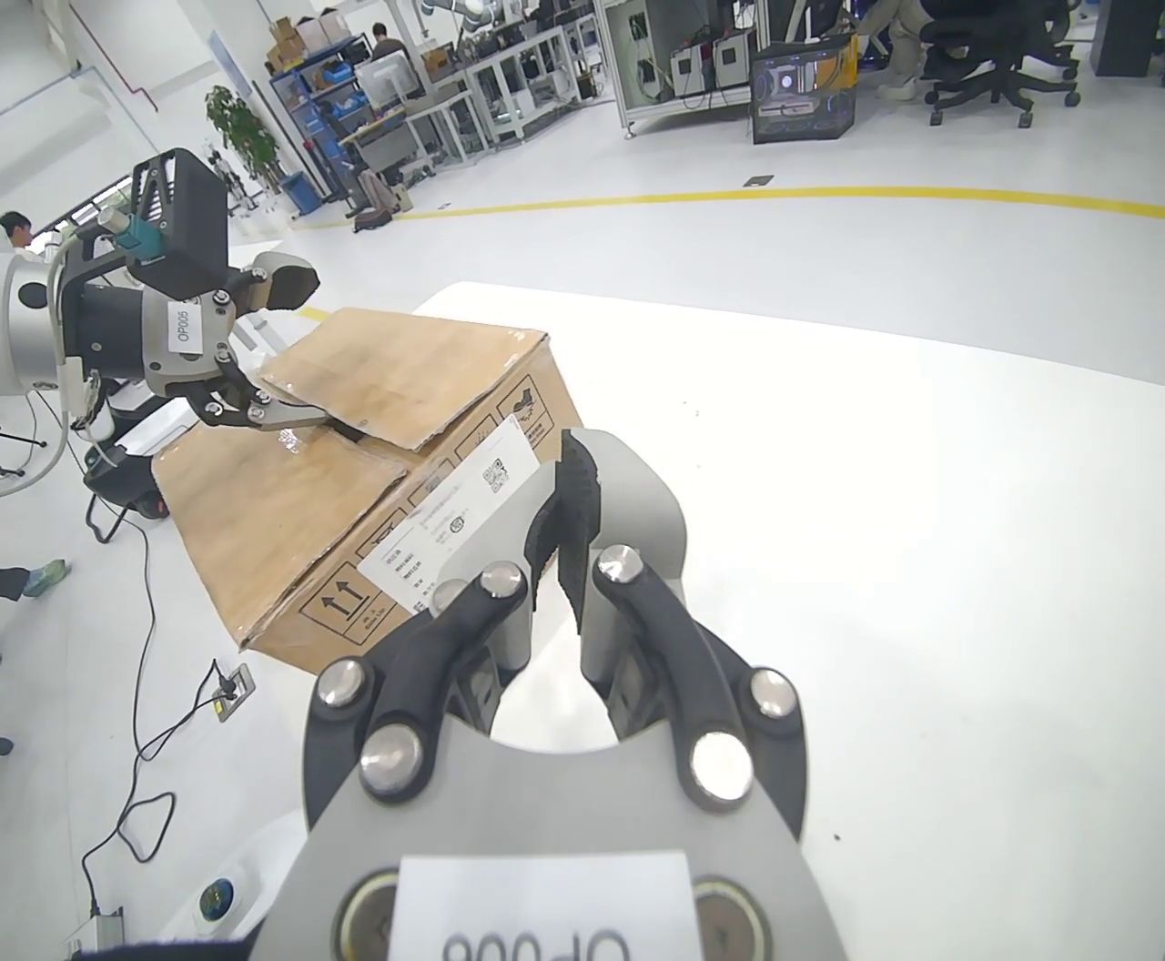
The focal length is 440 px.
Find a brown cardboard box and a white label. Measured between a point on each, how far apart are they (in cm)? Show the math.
Brown cardboard box: pixel (277, 515), depth ≈ 26.2 cm
White label: pixel (601, 905), depth ≈ 4.7 cm
Difference across the image ≈ 18.1 cm
Depth difference = 26.2 - 4.7 = 21.5 cm
Straight-line distance = √(difference across the image² + depth difference²) = √(18.1² + 21.5²) = 28.1 cm
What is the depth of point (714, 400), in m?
0.418
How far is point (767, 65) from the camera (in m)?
2.093
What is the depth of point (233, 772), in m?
0.994
